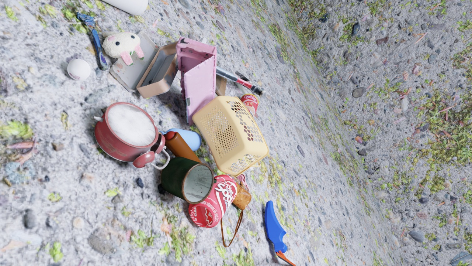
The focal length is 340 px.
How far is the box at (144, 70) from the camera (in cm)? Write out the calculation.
Edge pixels: (170, 43), (145, 98)
True span: about 14.5 cm
Apparent span = sqrt((170 - 145)^2 + (98 - 43)^2) = 60 px
Depth = focal length * true span / apparent span = 340 * 14.5 / 60 = 82.2 cm
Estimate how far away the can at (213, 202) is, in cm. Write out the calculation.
Edge pixels: (234, 179), (194, 223)
True span: about 13.7 cm
Apparent span = sqrt((234 - 194)^2 + (223 - 179)^2) = 59 px
Depth = focal length * true span / apparent span = 340 * 13.7 / 59 = 78.9 cm
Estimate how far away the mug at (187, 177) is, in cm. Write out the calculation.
Edge pixels: (163, 169), (209, 193)
True span: about 11.1 cm
Apparent span = sqrt((209 - 163)^2 + (193 - 169)^2) = 52 px
Depth = focal length * true span / apparent span = 340 * 11.1 / 52 = 72.6 cm
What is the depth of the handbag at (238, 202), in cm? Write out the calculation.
Edge pixels: (245, 177), (223, 246)
True span: about 18.4 cm
Apparent span = sqrt((245 - 223)^2 + (246 - 177)^2) = 72 px
Depth = focal length * true span / apparent span = 340 * 18.4 / 72 = 86.9 cm
